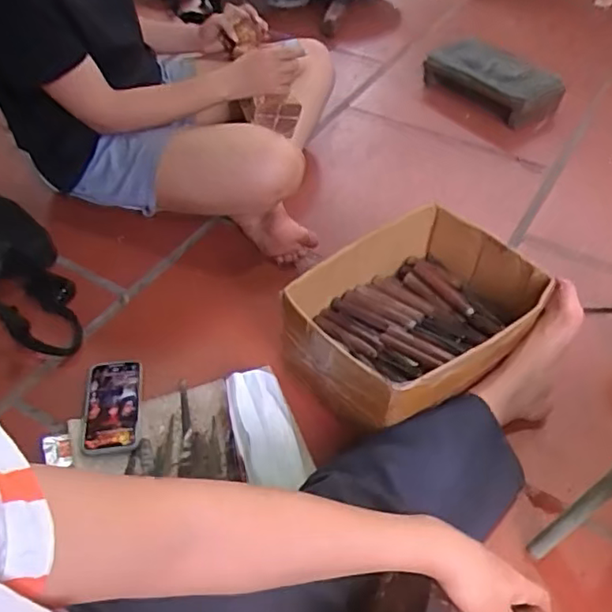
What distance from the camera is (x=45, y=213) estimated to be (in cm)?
108.6

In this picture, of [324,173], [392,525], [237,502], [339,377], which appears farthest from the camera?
[324,173]

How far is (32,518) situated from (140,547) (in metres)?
0.069

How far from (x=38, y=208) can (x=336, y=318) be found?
58.7 centimetres

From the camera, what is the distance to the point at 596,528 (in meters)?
0.755

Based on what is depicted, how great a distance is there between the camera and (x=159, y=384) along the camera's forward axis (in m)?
0.882

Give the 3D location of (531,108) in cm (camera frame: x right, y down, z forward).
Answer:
(48.2, -42.1, 135.8)

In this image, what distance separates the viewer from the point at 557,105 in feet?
4.529

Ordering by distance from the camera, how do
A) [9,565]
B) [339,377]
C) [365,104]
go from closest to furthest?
[9,565], [339,377], [365,104]

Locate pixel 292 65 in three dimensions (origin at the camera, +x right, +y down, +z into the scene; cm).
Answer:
(-2.3, -39.0, 101.7)

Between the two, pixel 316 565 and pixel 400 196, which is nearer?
pixel 316 565

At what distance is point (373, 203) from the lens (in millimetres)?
1246

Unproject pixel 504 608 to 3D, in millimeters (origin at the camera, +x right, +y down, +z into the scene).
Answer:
(152, 231, 462)

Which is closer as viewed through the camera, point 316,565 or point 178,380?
point 316,565

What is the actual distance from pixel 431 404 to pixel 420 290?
24.0cm

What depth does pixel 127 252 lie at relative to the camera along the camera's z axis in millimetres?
1089

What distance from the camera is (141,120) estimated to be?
1021 millimetres

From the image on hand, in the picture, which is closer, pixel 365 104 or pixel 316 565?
pixel 316 565

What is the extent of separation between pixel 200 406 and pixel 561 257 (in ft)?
2.261

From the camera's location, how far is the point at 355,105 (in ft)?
4.627

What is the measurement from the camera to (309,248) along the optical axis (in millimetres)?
1048

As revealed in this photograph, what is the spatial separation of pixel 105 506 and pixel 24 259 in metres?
0.715

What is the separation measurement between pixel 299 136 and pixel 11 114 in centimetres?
51.8
